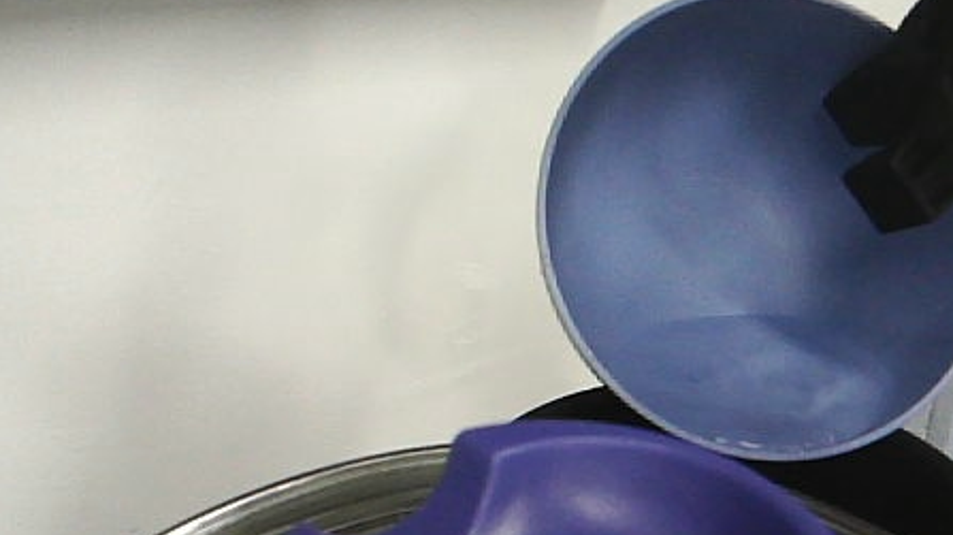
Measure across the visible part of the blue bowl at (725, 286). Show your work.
True size ≈ 14.6 cm
Edges: (629, 26), (885, 431)
Size in the image = √((885 - 629)² + (431 - 26)²) = 479 px
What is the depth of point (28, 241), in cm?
40.8
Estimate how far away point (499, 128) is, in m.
0.534
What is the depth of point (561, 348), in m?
0.627
